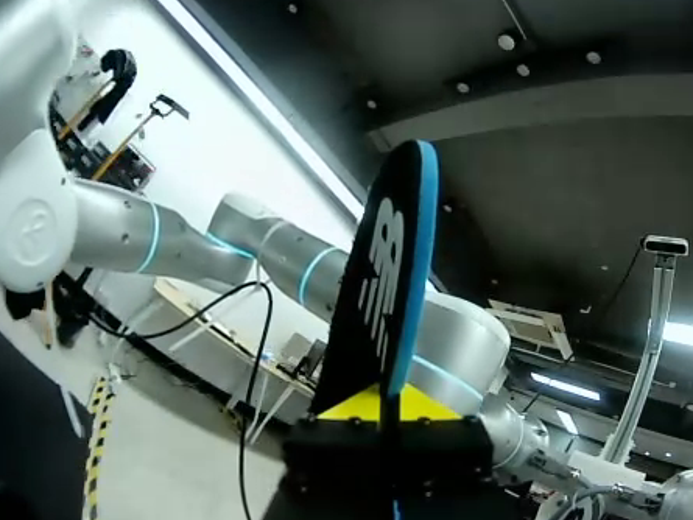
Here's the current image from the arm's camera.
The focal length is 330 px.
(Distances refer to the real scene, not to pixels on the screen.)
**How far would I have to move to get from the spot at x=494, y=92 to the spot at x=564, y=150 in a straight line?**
The direct distance between the spot at x=494, y=92 and the spot at x=564, y=150 works out to 77.8 centimetres.

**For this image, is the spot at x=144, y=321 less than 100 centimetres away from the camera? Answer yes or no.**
no

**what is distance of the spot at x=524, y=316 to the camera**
The z-distance from the camera to the spot at x=524, y=316 is 326.7 centimetres.

